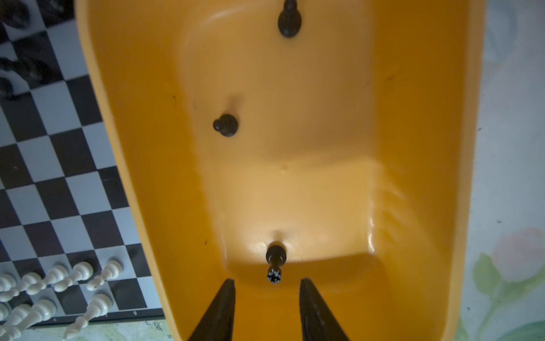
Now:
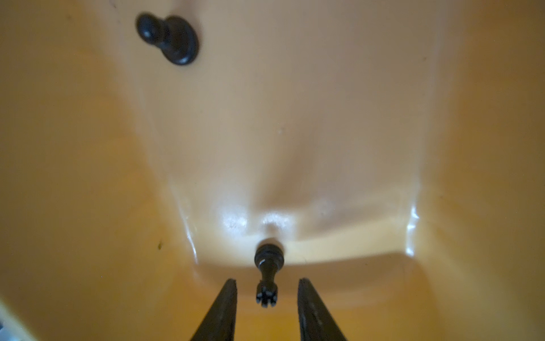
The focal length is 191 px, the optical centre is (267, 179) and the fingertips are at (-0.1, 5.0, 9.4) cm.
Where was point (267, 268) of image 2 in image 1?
[274, 260]
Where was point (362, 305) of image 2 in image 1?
[343, 292]
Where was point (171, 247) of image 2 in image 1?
[212, 244]
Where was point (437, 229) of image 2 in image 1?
[385, 233]
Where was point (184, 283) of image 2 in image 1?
[216, 270]
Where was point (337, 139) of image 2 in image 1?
[317, 178]
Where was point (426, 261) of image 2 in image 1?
[382, 256]
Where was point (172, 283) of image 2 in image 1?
[211, 270]
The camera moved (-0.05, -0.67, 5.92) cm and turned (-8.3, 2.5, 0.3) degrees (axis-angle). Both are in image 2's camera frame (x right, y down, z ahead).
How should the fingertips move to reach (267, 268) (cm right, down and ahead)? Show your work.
Match in image 1: (274, 260)
Lens distortion: small
Corrected for the turn = (274, 260) rotated by (8.3, -2.5, -0.3) degrees = (266, 229)
Parallax in y = 229 − 268 = -39 px
Pixels from centre = 229 − 179 = 50 px
Depth = (focal length × move down − pixels from centre × move ahead) ÷ parallax = (191 × (-0.67) − 50 × 5.92) ÷ (-39) = (-127.97 − 296) ÷ (-39) = -423.97 ÷ (-39) = 10.9 cm
Right of the camera ≈ 0.0 cm
Down from the camera ≈ 4.7 cm
From the fingertips = (right, down, depth) − fingertips = (0.0, 4.7, 10.9) − (-0.1, 5.0, 9.4) = (0.1, -0.3, 1.5) cm
Between the fingers? maybe
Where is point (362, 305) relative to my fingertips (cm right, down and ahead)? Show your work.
Match in image 1: (343, 292)
Lens distortion: small
Corrected for the turn = (343, 292) rotated by (8.3, -2.5, -0.3) degrees = (329, 256)
Parallax in y = 256 − 305 = -49 px
Pixels from centre = 256 − 179 = 77 px
Depth = (focal length × move down − pixels from centre × move ahead) ÷ parallax = (191 × (-0.67) − 77 × 5.92) ÷ (-49) = (-127.97 − 455.84) ÷ (-49) = -583.81 ÷ (-49) = 11.9 cm
Right of the camera ≈ 6.0 cm
Down from the camera ≈ 7.3 cm
From the fingertips = (right, down, depth) − fingertips = (6.0, 7.3, 11.9) − (-0.1, 5.0, 9.4) = (6.1, 2.3, 2.5) cm
Between the fingers? no
